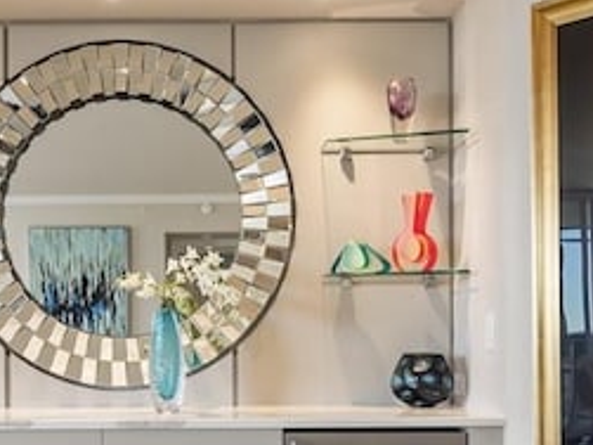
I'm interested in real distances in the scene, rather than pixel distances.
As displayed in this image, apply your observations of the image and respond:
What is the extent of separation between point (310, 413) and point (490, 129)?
1132mm

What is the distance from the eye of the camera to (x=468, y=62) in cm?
374

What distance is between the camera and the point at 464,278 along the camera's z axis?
3.76 meters

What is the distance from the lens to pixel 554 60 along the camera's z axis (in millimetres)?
3203

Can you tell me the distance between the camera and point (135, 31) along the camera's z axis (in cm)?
397

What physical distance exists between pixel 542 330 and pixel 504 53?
88cm

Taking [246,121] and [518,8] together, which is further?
[246,121]

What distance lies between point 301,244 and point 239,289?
0.29m

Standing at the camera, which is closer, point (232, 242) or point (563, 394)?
point (563, 394)

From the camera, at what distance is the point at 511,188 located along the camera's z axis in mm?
3332

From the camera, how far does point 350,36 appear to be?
399 cm

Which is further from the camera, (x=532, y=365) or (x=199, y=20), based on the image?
(x=199, y=20)

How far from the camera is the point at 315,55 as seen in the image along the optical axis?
13.0ft

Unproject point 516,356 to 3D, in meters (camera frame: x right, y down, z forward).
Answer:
(0.69, 0.42, 3.27)

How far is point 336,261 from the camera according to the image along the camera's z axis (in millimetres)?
3832

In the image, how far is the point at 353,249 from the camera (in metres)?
3.78

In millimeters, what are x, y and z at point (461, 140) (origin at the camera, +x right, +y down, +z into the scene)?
(595, -290, 3838)

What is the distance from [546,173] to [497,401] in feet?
2.47

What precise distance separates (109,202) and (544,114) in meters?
1.62

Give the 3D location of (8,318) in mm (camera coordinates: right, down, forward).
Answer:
(-1079, 358, 3858)

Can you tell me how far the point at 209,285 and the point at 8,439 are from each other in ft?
2.85
